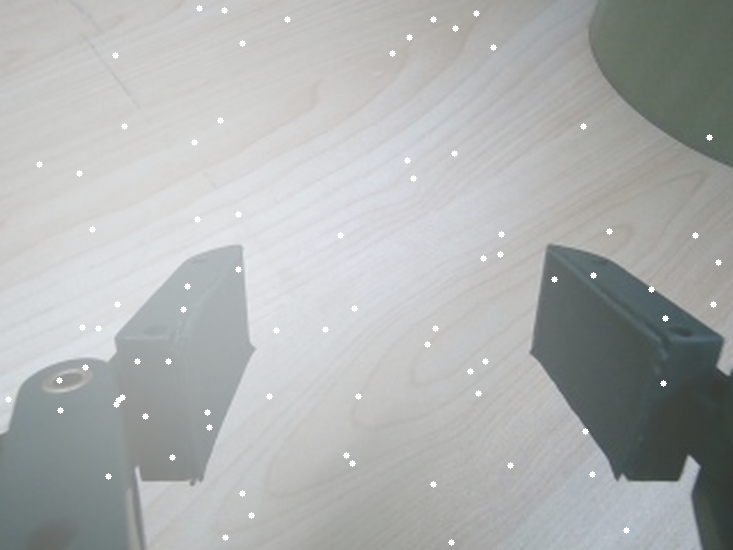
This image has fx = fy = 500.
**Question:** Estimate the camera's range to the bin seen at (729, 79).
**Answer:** Approximately 18.3 cm.

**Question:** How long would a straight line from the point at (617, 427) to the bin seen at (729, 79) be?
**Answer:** Approximately 16.9 cm.

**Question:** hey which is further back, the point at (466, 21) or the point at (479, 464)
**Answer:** The point at (466, 21).

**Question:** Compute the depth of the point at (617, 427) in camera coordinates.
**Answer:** Approximately 7.9 cm.

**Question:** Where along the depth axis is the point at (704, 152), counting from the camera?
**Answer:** Approximately 20.7 cm.

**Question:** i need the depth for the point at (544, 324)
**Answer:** Approximately 10.3 cm.

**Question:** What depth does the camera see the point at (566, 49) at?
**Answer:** Approximately 24.1 cm.

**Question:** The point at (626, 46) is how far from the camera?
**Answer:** Approximately 21.4 cm.

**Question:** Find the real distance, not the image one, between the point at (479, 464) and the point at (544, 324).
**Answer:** Approximately 5.4 cm.

